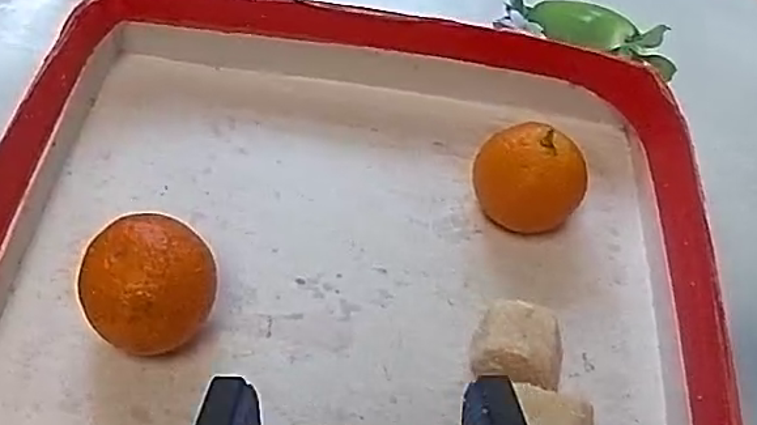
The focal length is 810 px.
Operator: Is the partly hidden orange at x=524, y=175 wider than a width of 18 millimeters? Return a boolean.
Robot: True
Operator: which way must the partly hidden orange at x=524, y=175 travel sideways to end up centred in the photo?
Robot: Left.
